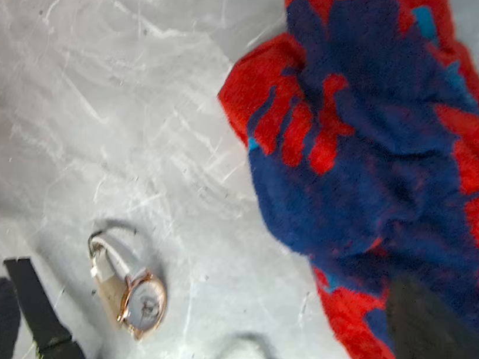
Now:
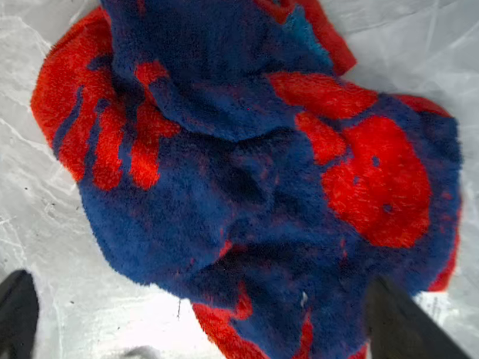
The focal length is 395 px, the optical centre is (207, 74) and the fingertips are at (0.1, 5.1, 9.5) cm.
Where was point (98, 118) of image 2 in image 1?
[291, 109]
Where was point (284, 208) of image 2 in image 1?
[428, 225]
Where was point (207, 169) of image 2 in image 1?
[374, 167]
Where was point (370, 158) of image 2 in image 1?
out of view
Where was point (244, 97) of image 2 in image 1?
[411, 117]
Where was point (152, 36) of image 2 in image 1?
[339, 57]
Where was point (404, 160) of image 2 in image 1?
out of view
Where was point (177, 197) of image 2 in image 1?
[344, 187]
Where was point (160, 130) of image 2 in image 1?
[339, 128]
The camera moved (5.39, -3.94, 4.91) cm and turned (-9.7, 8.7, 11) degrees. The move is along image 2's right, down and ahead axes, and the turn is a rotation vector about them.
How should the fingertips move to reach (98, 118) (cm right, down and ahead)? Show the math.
In image 1: (291, 109)
Lens distortion: small
Corrected for the turn = (291, 109) rotated by (9.7, -8.7, -11) degrees = (229, 32)
Parallax in x = 229 - 98 = 131 px
Pixels from centre = 229 - 207 = 22 px
Depth = (focal length * move right - pixels from centre * move ahead) / parallax = (395 * 5.39 - 22 * 4.91) / 131 = (2129.05 - 108.02) / 131 = 2021.03 / 131 = 15.4 cm
Right of the camera = (x - centre x) * depth / focal length = (98 - 207) * 15.4 / 395 = -4.2 cm
Down from the camera = (y - centre y) * depth / focal length = (118 - 74) * 15.4 / 395 = 1.7 cm
Offset = (right, down, depth) - fingertips = (-4.2, 1.7, 15.4) - (0.1, 5.1, 9.5) = (-4.3, -3.4, 5.9) cm
If I closed now, would that point be between the fingertips? no
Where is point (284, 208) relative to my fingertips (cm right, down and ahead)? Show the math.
In image 1: (428, 225)
Lens distortion: small
Corrected for the turn = (428, 225) rotated by (9.7, -8.7, -11) degrees = (364, 111)
Parallax in y = 111 - 208 = -97 px
Pixels from centre = 111 - 74 = 37 px
Depth = (focal length * move down - pixels from centre * move ahead) / parallax = (395 * (-3.94) - 37 * 4.91) / (-97) = (-1556.3 - 181.67) / (-97) = -1737.97 / (-97) = 17.9 cm
Right of the camera ~ 3.5 cm
Down from the camera ~ 5.7 cm
Offset = (right, down, depth) - fingertips = (3.5, 5.7, 17.9) - (0.1, 5.1, 9.5) = (3.4, 0.6, 8.4) cm
If I closed now, would that point be between the fingertips? no
